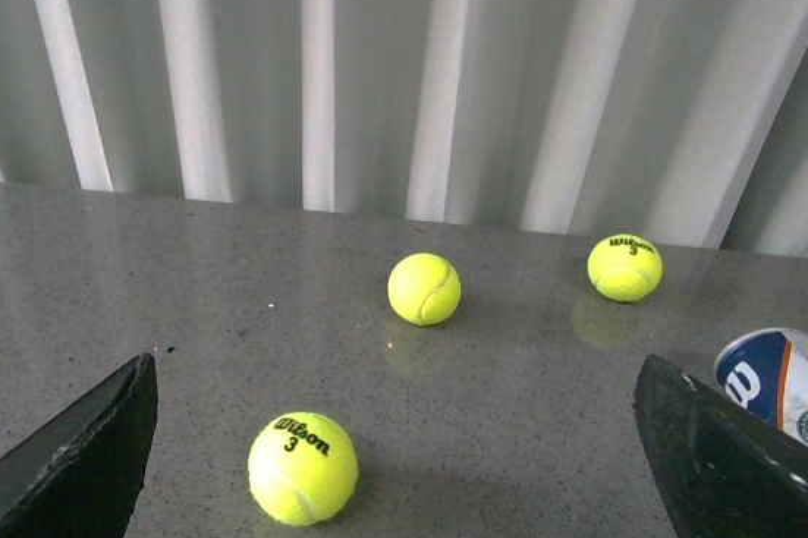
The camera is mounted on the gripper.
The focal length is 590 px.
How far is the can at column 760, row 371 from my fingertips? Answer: About 374 millimeters
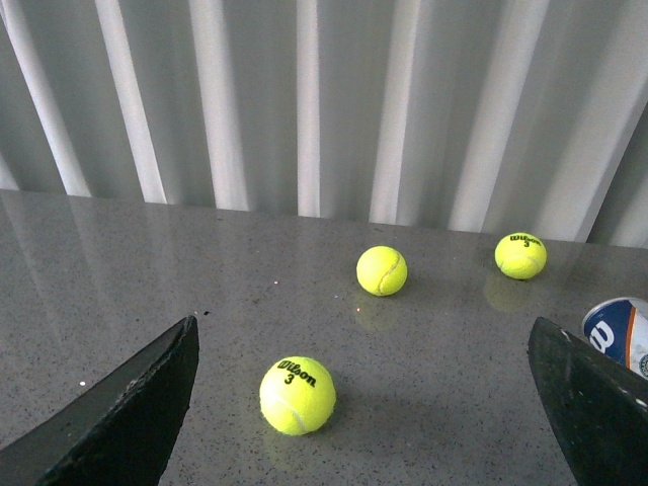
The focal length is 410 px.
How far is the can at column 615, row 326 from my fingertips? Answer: About 364 millimeters
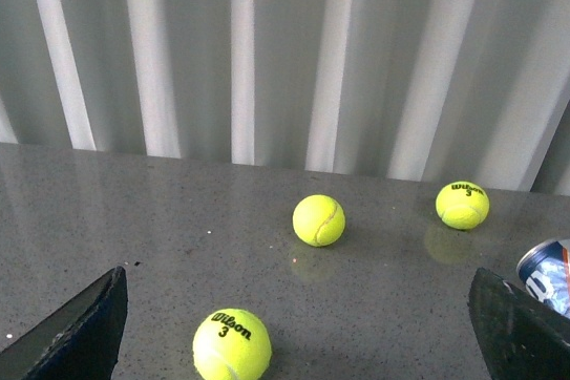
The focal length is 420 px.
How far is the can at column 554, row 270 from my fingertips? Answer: About 373 millimeters
